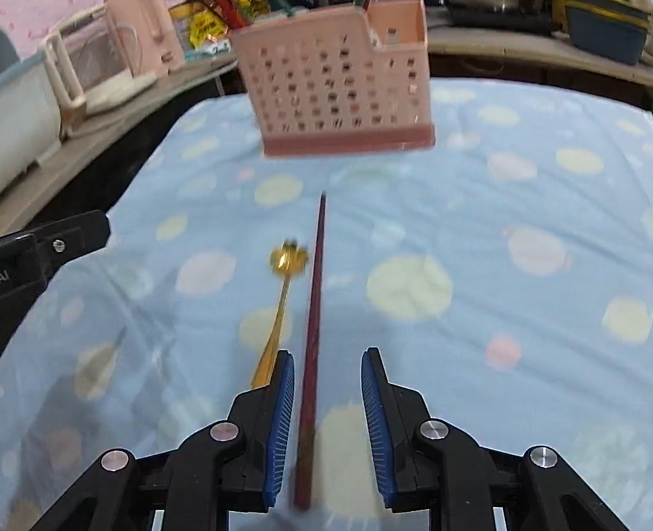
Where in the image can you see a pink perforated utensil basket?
[340,84]

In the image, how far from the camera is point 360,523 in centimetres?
13.1

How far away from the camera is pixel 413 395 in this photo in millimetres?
93

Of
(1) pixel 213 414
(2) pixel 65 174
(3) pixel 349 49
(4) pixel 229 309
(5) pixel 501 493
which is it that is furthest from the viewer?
(2) pixel 65 174

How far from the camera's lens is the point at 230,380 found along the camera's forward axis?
0.198 m

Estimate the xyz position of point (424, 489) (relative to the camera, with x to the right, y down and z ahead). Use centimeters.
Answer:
(2.0, 4.6, 6.3)

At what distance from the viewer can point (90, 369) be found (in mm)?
220

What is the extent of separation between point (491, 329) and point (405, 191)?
14.5 cm

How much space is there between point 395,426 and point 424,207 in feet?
0.717

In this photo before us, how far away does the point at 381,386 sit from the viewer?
9.7cm

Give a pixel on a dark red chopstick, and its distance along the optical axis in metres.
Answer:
(313,325), 0.216 metres

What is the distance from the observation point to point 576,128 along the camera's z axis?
0.333 m

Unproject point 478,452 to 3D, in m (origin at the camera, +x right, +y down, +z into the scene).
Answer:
(0.033, 0.040, 0.066)

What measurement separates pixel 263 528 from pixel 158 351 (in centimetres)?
13.7

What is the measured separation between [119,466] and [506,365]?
179mm

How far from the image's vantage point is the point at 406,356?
0.189 m

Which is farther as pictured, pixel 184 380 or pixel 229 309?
pixel 229 309

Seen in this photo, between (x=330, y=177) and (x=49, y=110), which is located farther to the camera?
(x=49, y=110)

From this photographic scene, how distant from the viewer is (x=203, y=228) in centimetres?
31.3

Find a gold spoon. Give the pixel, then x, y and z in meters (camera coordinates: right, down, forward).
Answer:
[288, 259], at (-0.027, -0.004, 0.252)
